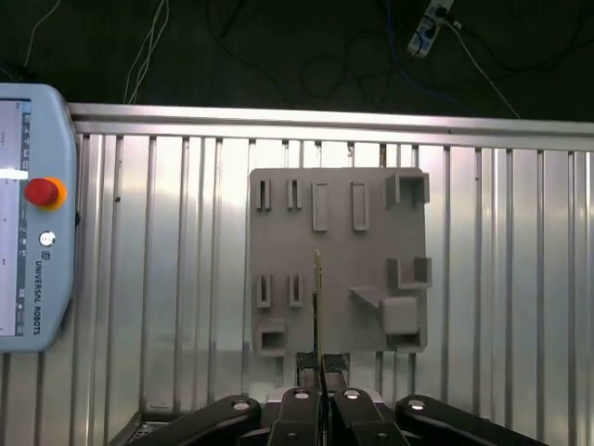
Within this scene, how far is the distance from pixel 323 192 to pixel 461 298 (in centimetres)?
21.2

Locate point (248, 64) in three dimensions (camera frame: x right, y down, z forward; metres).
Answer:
(-0.166, -0.576, 1.289)

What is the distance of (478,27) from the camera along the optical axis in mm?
1322

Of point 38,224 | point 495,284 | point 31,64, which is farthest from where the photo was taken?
point 31,64

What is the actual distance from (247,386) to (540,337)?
14.21 inches

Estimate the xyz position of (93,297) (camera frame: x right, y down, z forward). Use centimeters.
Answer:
(-23.9, 8.2, 43.1)

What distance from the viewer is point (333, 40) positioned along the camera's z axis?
129.9 cm

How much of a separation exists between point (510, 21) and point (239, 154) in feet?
4.593

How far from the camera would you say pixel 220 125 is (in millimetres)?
446

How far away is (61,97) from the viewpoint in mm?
415

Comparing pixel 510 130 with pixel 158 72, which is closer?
pixel 510 130

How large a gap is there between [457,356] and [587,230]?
0.227m

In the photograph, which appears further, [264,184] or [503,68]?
[503,68]

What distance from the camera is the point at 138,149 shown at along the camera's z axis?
43.9 centimetres

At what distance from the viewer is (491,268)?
447 mm

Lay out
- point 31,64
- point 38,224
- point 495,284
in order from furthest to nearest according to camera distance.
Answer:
1. point 31,64
2. point 495,284
3. point 38,224

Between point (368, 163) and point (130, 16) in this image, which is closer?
point (368, 163)

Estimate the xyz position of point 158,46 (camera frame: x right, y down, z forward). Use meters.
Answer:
(-0.484, -0.641, 1.287)

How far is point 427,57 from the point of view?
4.295 feet

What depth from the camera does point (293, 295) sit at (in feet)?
1.346

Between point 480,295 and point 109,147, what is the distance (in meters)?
0.482

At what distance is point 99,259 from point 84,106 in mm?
185

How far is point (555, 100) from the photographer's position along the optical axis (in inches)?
52.04
